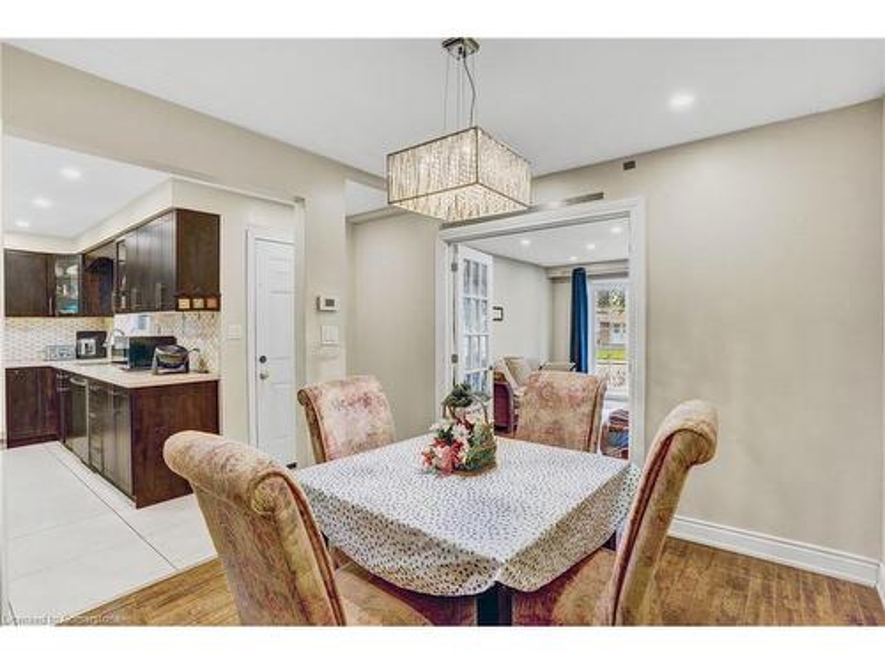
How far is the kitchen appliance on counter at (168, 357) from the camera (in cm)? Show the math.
Edge pixels: (152, 359), (189, 359)
Physical size ≈ 30.0 cm
Size in pixels = 189 − 152 = 37 px
Focal length ≈ 460 px
Distance = focal length × physical size ÷ size in pixels = 460 × 30.0 ÷ 37 = 373.0 cm
